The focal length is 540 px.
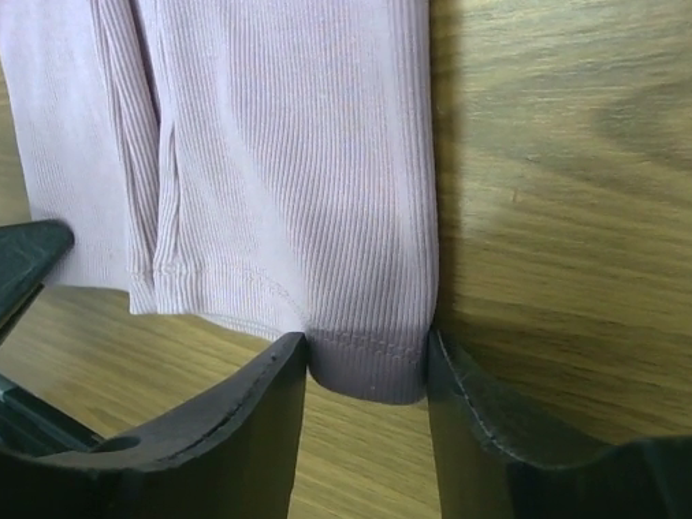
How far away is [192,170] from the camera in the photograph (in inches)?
6.92

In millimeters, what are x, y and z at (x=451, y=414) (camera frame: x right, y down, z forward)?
(19, 27, 93)

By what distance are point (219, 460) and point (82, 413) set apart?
0.308 m

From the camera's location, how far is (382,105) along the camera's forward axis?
0.129 metres

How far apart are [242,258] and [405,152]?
72 mm

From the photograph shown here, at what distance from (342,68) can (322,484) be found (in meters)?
0.151

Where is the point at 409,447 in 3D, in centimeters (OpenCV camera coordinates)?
(2.0, 6.0, 16.9)

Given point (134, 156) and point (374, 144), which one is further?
point (134, 156)

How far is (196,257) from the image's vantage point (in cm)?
18.9

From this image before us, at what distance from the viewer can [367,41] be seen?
126 millimetres

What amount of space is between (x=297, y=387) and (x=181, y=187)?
87 millimetres

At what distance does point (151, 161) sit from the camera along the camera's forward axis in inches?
7.36

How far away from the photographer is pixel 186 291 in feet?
0.634

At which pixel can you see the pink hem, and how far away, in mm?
[371, 369], 147 mm

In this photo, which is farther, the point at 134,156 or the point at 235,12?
the point at 134,156

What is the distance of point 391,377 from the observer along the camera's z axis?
0.478 ft

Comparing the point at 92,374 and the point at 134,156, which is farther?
the point at 92,374

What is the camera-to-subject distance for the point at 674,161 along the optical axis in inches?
3.90
